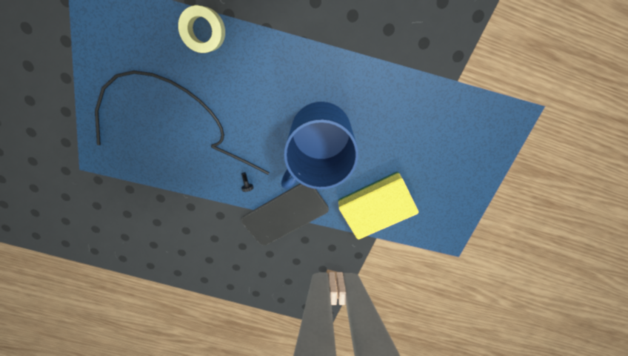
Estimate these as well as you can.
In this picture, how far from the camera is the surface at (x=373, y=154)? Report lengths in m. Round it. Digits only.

0.50

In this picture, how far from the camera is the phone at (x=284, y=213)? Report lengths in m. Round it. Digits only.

0.54

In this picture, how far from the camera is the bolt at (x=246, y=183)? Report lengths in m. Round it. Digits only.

0.51

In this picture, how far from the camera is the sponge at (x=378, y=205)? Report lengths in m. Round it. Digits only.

0.50

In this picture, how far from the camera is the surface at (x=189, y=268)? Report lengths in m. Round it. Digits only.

0.60

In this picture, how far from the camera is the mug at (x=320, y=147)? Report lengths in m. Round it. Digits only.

0.49

